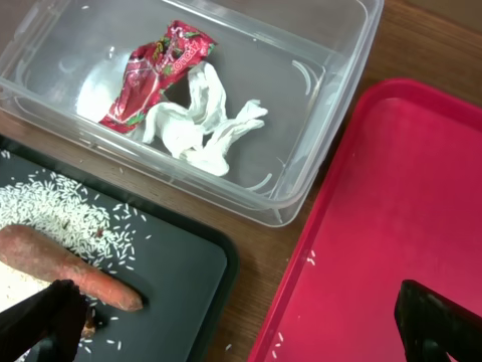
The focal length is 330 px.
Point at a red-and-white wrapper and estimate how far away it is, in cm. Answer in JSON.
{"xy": [155, 70], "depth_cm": 29.1}
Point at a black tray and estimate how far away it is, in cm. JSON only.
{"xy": [180, 273], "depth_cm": 28.4}
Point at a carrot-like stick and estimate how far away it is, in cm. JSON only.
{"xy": [58, 263], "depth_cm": 25.6}
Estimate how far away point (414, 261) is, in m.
0.29
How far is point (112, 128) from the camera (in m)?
0.27
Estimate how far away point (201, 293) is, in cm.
28.1
